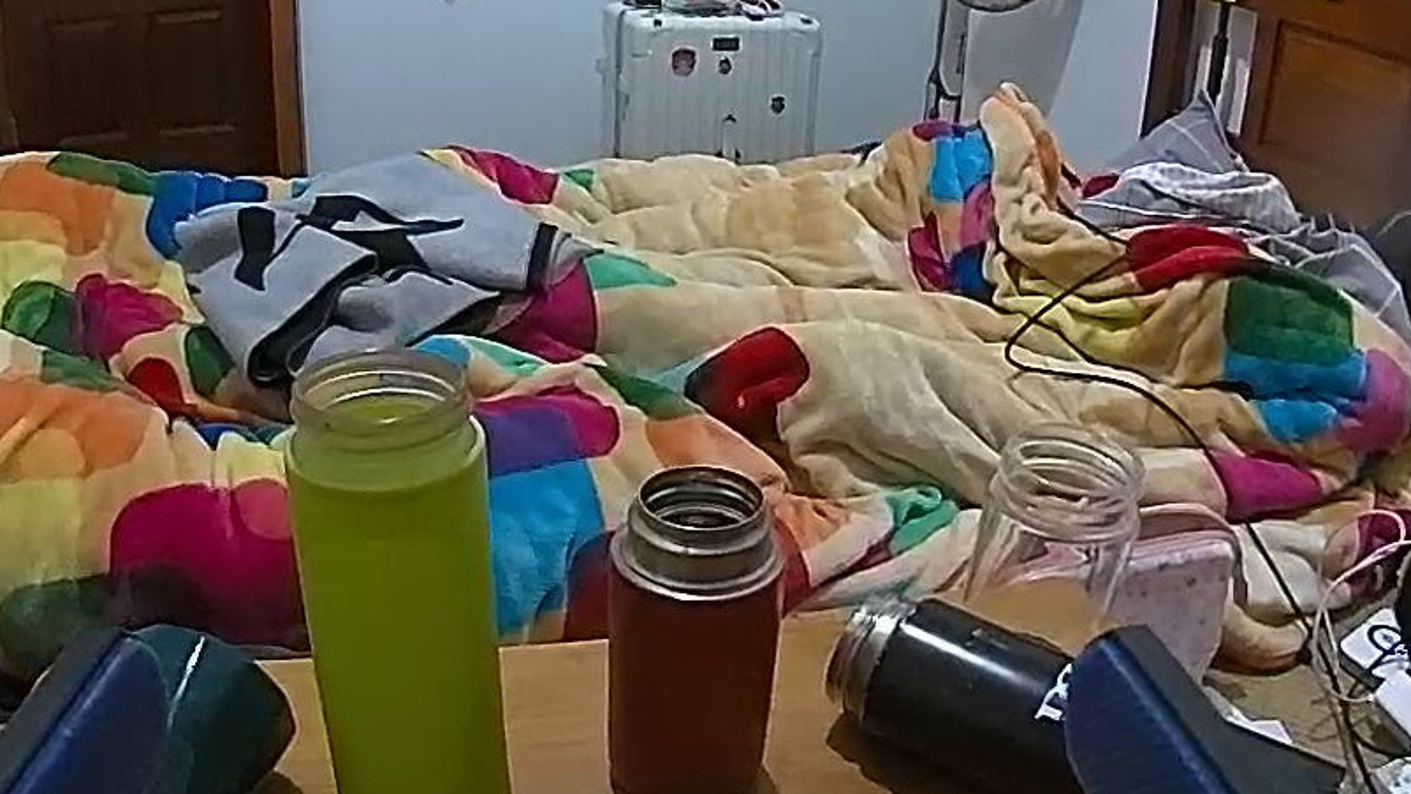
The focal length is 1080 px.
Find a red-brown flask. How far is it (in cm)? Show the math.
Pixel: (692, 639)
Endpoints: (607, 642), (778, 642)
Apparent size = 778 − 607 = 171 px
True size ≈ 5.8 cm
Distance = focal length × true size / apparent size = 1080 × 5.8 / 171 = 36.6 cm
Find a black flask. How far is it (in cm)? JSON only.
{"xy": [943, 689], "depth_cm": 37.8}
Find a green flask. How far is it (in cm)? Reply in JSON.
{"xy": [398, 627], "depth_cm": 31.6}
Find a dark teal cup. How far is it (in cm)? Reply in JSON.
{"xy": [204, 733], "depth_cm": 33.6}
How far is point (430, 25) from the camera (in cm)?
221.9
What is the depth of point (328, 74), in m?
2.217
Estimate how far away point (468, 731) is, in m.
0.342
